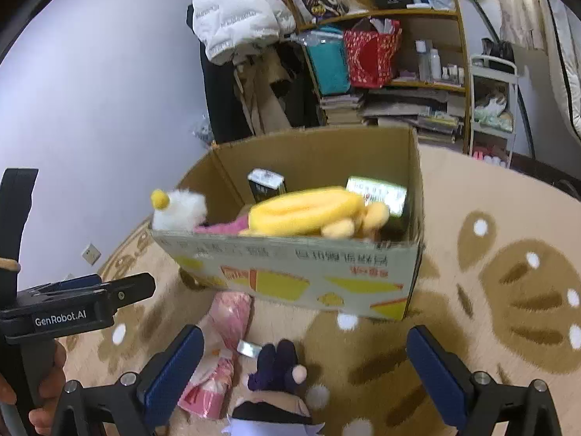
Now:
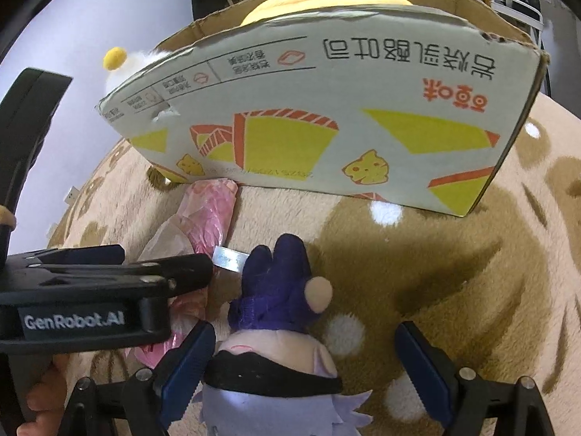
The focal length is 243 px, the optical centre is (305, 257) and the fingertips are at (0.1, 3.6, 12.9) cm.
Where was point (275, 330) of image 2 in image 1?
[275, 391]
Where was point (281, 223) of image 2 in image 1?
[280, 326]
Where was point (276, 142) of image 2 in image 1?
[275, 283]
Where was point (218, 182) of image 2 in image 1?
[238, 297]
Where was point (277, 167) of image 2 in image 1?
[277, 293]
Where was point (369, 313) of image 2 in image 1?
[333, 383]
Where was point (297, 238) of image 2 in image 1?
[289, 342]
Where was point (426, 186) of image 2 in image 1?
[369, 307]
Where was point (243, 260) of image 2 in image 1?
[257, 351]
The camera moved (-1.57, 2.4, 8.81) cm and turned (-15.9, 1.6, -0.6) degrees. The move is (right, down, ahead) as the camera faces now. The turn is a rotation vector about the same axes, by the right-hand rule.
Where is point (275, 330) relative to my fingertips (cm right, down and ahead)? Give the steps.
Match in image 1: (275, 391)
Lens distortion: too large to triangulate
Depth by eye ≈ 9.1 cm
Right of the camera = (x - centre x) × depth / focal length = (275 - 305) × 9.1 / 243 = -1.1 cm
Down from the camera = (y - centre y) × depth / focal length = (330 - 257) × 9.1 / 243 = 2.7 cm
From the fingertips = (right, down, depth) - fingertips = (-1.1, 2.7, 9.1) - (0.1, 3.6, 12.9) = (-1.2, -0.9, -3.8) cm
If I closed now, would that point be between the fingertips? maybe
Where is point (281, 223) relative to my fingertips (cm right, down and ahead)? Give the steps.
Match in image 1: (280, 326)
Lens distortion: too large to triangulate
Depth by eye ≈ 15.0 cm
Right of the camera = (x - centre x) × depth / focal length = (281 - 305) × 15.0 / 243 = -1.5 cm
Down from the camera = (y - centre y) × depth / focal length = (223 - 257) × 15.0 / 243 = -2.1 cm
From the fingertips = (right, down, depth) - fingertips = (-1.5, -2.1, 15.0) - (0.1, 3.6, 12.9) = (-1.6, -5.7, 2.1) cm
If I closed now, would that point be between the fingertips? no
